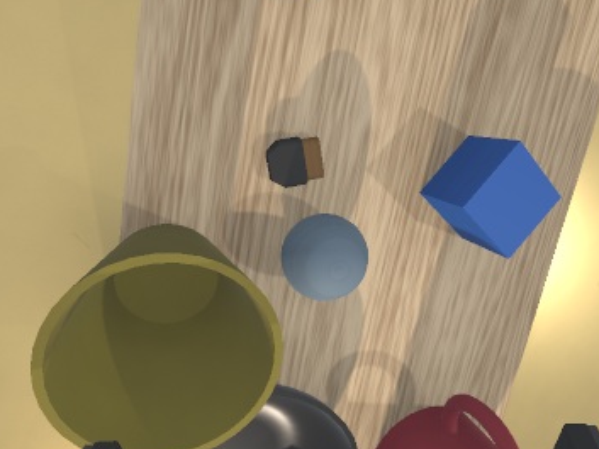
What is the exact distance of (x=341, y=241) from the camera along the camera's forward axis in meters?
0.206

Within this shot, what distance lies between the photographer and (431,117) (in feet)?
0.804

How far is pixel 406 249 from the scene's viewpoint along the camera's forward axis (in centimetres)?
26.0

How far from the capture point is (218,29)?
21.0 centimetres

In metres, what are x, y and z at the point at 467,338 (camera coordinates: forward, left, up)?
(0.287, -0.111, -0.075)

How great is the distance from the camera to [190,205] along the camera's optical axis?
0.224m

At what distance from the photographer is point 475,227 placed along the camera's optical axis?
0.740 feet

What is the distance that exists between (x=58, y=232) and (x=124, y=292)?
0.038 m

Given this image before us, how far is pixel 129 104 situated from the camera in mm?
209

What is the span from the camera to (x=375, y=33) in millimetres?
227

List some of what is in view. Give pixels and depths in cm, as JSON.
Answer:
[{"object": "ball", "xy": [324, 256], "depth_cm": 20.3}, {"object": "plug", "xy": [294, 161], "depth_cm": 22.1}, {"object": "cup", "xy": [158, 349], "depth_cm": 21.0}, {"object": "cube", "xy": [491, 194], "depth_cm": 21.6}]

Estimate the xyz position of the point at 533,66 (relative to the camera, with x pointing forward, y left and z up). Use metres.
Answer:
(0.254, -0.133, 0.089)
